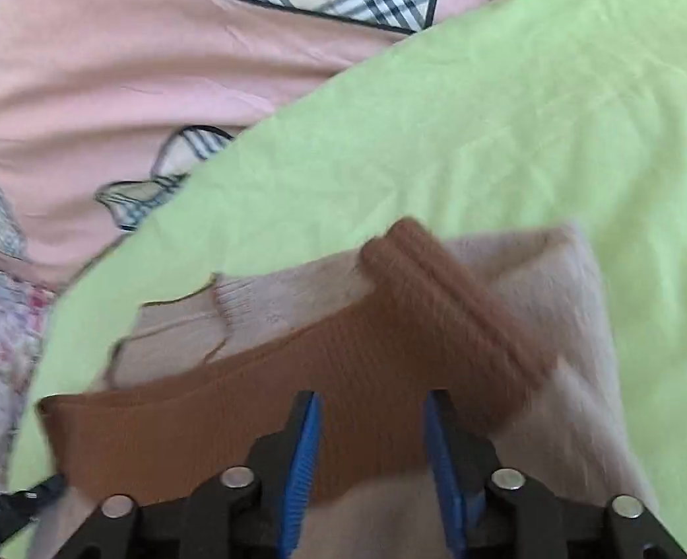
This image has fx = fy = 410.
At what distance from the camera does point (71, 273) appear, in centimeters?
49.8 cm.
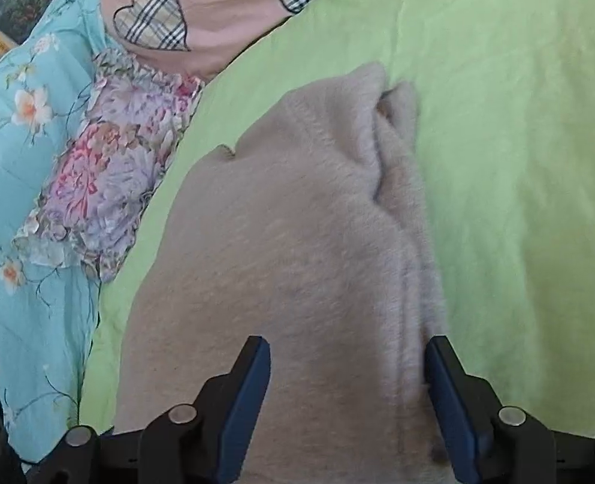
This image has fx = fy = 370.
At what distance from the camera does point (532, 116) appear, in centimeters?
17.3 cm.
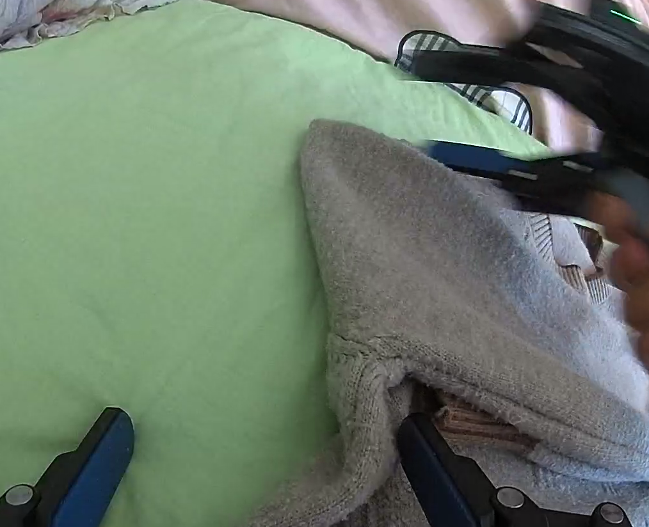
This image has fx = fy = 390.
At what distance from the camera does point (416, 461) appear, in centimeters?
9.3 cm.
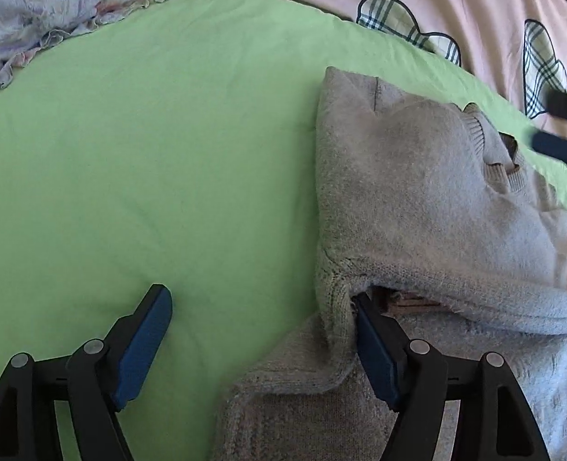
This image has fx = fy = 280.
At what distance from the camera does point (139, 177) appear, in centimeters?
13.6 cm.
